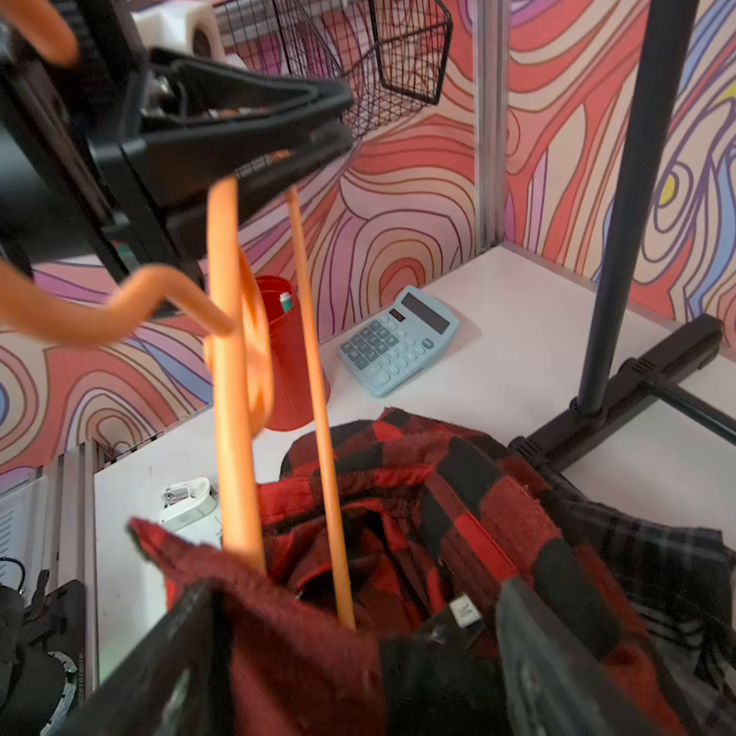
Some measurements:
Q: how wide the calculator is (centimeters)? Reply in plain English.
A: Around 15.2 centimeters across.
